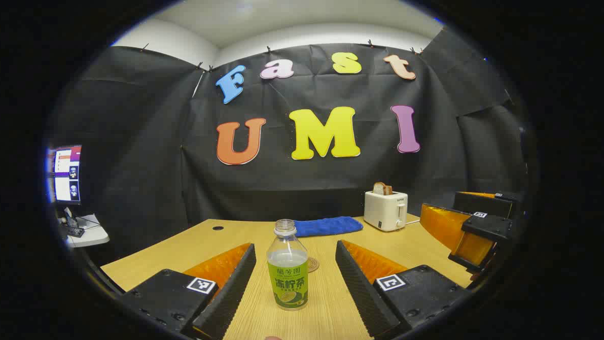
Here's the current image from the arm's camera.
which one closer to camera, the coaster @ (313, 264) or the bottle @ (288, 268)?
The bottle is closer to the camera.
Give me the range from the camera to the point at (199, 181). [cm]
I'd say 78.4 cm.
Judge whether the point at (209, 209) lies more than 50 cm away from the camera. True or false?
true
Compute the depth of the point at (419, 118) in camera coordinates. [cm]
It's 70.1 cm away.
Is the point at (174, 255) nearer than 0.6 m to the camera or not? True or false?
true
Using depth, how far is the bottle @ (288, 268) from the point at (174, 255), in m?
I get 0.418 m.
